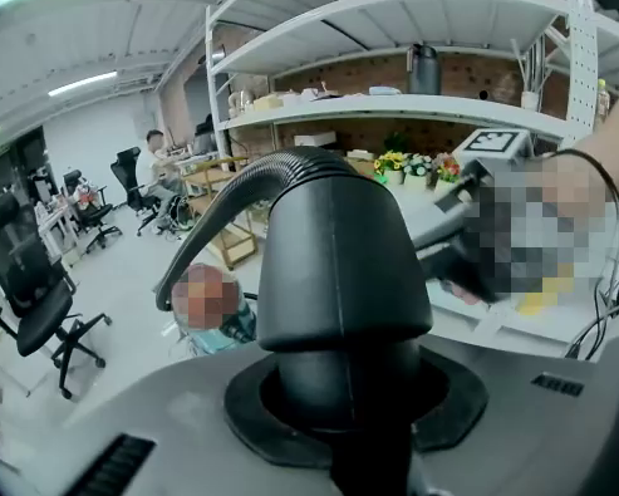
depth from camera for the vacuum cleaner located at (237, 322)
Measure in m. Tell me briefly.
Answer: It's about 0.760 m away.
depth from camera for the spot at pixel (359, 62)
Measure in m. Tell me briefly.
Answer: It's about 0.931 m away.
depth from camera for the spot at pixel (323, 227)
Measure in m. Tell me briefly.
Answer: It's about 0.072 m away.
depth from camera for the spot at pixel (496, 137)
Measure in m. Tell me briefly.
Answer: It's about 0.116 m away.
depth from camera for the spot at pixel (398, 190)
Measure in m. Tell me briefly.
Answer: It's about 0.846 m away.
